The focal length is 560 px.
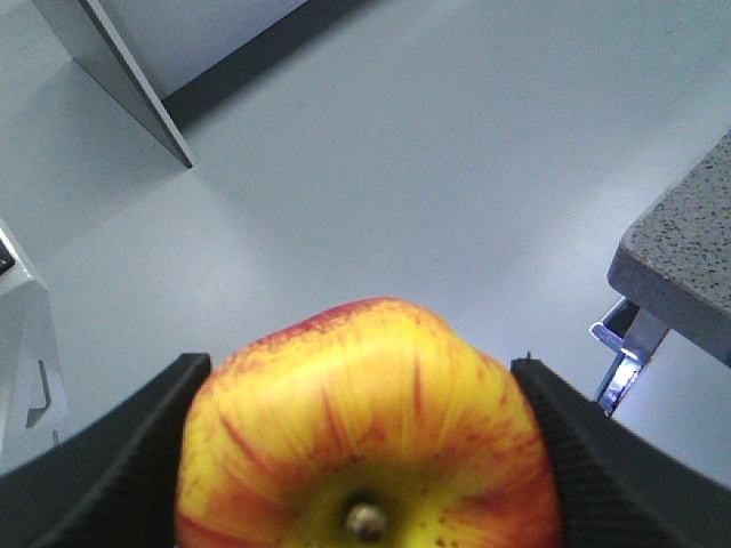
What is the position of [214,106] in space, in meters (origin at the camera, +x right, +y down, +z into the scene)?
(-0.457, -0.443, 1.705)

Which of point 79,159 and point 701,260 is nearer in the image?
point 701,260

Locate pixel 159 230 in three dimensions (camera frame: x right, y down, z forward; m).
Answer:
(-0.534, -0.062, 1.466)

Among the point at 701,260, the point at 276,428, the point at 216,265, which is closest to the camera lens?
the point at 276,428

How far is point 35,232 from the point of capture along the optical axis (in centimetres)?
152.2

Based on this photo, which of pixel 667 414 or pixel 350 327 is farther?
pixel 667 414

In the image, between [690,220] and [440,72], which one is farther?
[440,72]

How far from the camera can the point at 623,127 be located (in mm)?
1435

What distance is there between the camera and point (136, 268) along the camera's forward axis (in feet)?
4.622

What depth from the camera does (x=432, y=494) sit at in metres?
0.089

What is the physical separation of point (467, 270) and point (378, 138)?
1.552 feet

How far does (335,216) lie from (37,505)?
1.360 meters

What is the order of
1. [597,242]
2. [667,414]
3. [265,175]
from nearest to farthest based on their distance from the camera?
[667,414] < [597,242] < [265,175]

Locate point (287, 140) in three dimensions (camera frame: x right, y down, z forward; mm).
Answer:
(-221, -316, 1580)

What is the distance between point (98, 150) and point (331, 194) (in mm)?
727

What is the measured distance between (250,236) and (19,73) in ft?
3.698

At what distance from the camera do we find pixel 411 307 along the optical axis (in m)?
0.101

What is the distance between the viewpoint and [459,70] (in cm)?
162.7

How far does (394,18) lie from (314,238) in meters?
0.838

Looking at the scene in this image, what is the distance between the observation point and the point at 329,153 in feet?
5.025

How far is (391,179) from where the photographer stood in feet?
4.771

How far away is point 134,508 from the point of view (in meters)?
0.078

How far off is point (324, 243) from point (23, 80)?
4.132ft
